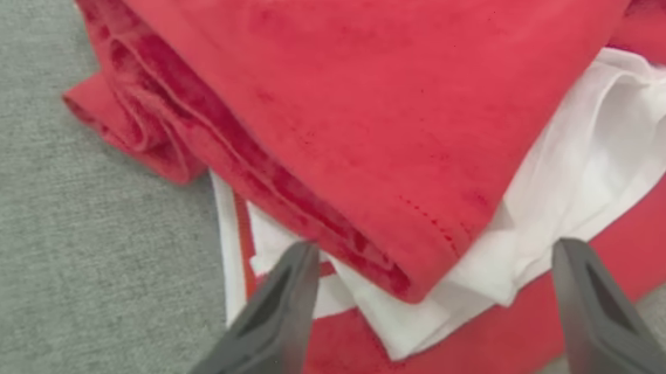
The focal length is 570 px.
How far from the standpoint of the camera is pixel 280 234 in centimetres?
14.3

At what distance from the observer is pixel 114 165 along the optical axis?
16.3cm

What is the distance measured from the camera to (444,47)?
0.156 metres

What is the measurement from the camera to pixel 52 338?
0.425 ft

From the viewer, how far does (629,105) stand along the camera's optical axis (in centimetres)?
16.2

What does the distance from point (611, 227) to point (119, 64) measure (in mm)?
149

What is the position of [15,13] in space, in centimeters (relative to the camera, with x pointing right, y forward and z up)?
(-9.9, 20.2, 5.4)

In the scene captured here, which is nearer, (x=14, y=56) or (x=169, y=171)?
(x=169, y=171)

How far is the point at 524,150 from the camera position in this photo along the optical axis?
13.5 cm

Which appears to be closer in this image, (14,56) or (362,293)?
(362,293)

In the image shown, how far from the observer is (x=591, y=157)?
163 mm

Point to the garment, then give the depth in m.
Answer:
[407, 99], 0.146 m

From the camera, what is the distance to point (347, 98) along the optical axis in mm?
148

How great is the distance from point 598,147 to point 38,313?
0.152 m

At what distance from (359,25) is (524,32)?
45 mm

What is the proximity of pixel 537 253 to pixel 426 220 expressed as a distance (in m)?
0.041

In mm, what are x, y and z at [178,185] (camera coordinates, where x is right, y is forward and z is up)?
(-41, 162, 0)

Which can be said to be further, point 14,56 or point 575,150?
point 14,56
